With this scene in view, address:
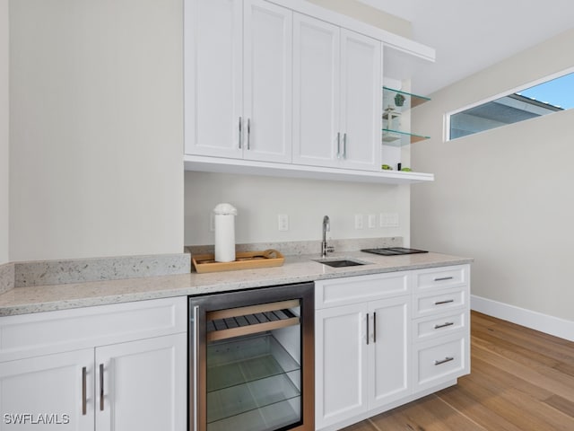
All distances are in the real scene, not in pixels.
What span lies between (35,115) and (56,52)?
0.99 ft

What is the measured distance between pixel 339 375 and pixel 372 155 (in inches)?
55.8

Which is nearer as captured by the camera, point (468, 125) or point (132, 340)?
point (132, 340)

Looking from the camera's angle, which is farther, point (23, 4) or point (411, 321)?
point (411, 321)

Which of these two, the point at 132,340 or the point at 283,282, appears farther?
the point at 283,282

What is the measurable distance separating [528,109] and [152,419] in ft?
13.3

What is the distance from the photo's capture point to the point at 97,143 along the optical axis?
1302mm

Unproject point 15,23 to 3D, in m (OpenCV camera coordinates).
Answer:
(-1.16, -0.82, 1.19)

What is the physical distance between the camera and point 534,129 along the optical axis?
2.83 metres

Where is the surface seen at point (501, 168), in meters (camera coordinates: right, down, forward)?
(2.40, -0.53, 3.10)

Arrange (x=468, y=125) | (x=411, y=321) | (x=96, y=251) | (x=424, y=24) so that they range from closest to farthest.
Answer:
(x=96, y=251), (x=411, y=321), (x=424, y=24), (x=468, y=125)

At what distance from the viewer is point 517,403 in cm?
176

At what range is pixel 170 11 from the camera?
4.68ft

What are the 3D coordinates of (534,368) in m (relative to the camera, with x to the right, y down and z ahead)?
(1.91, 1.18, 2.15)

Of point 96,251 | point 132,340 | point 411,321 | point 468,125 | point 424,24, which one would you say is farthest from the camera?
point 468,125

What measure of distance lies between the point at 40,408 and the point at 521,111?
4296 millimetres

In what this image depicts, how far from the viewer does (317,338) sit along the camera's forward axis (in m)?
1.41

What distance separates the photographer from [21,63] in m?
1.20

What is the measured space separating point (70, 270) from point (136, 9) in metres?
1.29

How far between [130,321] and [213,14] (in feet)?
5.13

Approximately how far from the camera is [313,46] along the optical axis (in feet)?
5.80

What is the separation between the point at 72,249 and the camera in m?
1.27

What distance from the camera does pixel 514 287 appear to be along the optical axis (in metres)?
2.99
